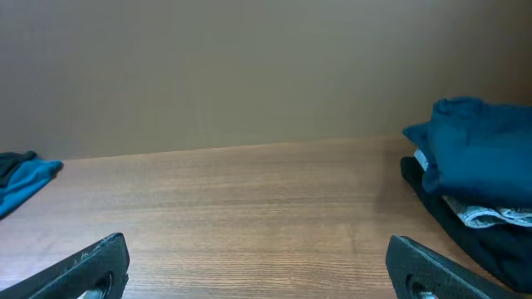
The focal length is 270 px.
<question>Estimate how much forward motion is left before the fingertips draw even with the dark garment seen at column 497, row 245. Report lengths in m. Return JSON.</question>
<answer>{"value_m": 0.127}</answer>
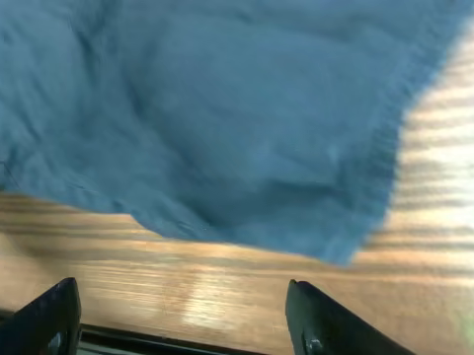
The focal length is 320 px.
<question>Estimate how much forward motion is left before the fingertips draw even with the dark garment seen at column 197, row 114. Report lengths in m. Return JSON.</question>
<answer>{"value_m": 0.096}</answer>
